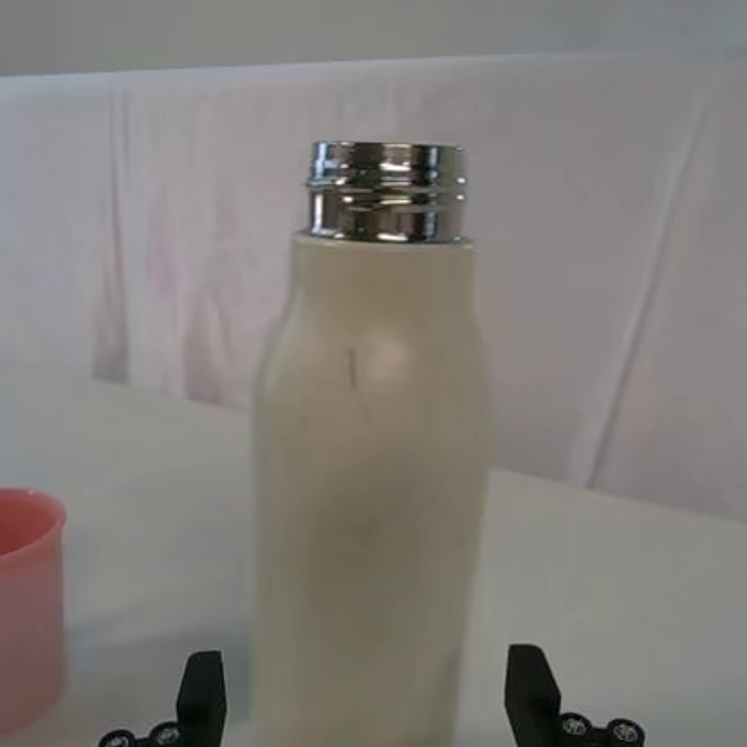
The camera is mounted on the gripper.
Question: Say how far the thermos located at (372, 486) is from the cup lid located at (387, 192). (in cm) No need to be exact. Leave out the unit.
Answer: 7

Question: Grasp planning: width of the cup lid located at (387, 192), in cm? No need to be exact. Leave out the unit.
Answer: 2

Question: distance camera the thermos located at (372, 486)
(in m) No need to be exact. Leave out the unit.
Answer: 0.17

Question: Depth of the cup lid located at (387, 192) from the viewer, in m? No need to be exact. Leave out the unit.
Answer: 0.16

